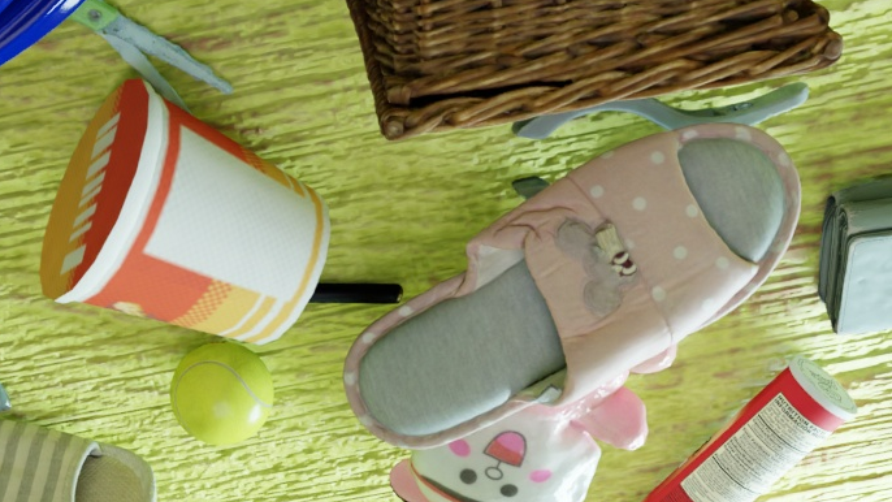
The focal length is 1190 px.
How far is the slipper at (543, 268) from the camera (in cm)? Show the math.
Opposite edges: (367, 429), (788, 158)
Actual span across the view ≈ 27.5 cm
Apparent span = √((788 - 367)² + (429 - 158)²) = 501 px
Depth = focal length × actual span / apparent span = 1190 × 27.5 / 501 = 65.3 cm
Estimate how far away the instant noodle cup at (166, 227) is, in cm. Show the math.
Opposite edges: (64, 174), (311, 297)
Actual span across the view ≈ 15.1 cm
Apparent span = √((311 - 64)² + (297 - 174)²) = 276 px
Depth = focal length × actual span / apparent span = 1190 × 15.1 / 276 = 65.1 cm
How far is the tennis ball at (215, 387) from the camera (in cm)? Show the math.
Opposite edges: (221, 341), (221, 447)
Actual span across the view ≈ 6.7 cm
Apparent span = 447 - 341 = 106 px
Depth = focal length × actual span / apparent span = 1190 × 6.7 / 106 = 75.2 cm
